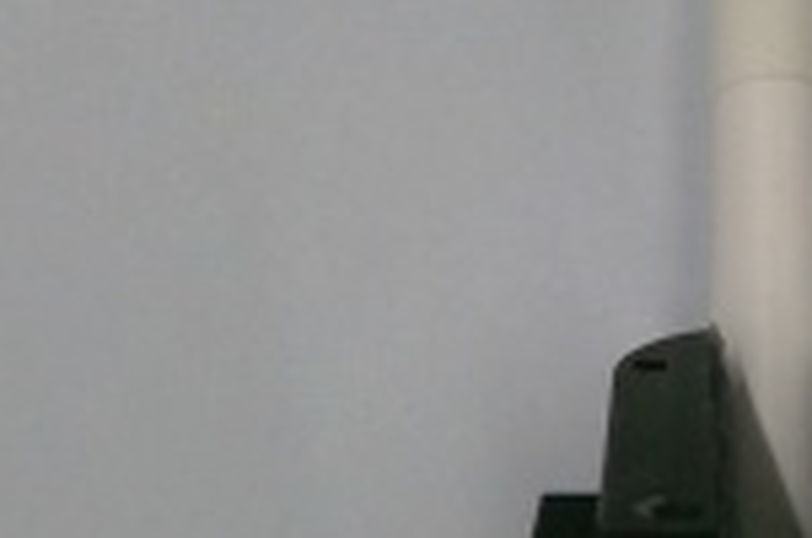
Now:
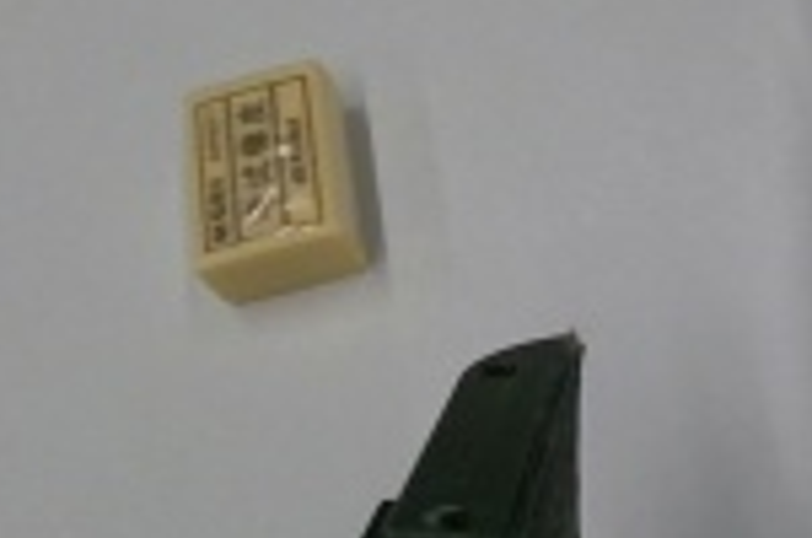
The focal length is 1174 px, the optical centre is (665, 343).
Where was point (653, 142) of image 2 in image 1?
out of view
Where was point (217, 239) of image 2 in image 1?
out of view
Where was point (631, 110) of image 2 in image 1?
out of view
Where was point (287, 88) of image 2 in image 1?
out of view
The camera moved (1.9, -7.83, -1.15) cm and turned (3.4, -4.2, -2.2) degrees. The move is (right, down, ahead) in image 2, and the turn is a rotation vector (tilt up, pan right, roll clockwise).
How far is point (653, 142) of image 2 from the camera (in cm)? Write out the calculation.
Same point in image 1: out of view, so can't triangulate
Depth ≈ 18.4 cm
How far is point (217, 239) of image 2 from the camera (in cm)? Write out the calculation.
Same point in image 1: out of view, so can't triangulate
Depth ≈ 17.0 cm
